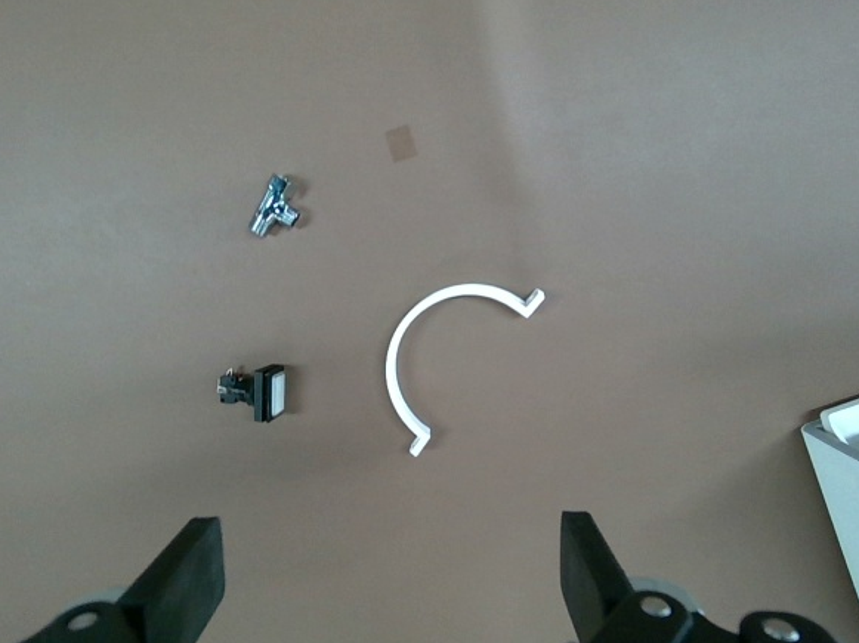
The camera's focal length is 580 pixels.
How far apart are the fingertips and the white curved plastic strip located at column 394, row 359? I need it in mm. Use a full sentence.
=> Measured from the fingertips, the white curved plastic strip located at column 394, row 359 is 387 mm away.
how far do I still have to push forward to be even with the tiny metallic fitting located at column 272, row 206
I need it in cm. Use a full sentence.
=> Along where the gripper points, the separation between its tips and the tiny metallic fitting located at column 272, row 206 is 38.4 cm.
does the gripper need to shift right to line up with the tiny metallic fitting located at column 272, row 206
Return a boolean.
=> False
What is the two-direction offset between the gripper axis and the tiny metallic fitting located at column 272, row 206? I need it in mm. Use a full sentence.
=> To center the tiny metallic fitting located at column 272, row 206 on the tool axis, the gripper moves 138 mm left and 126 mm up.
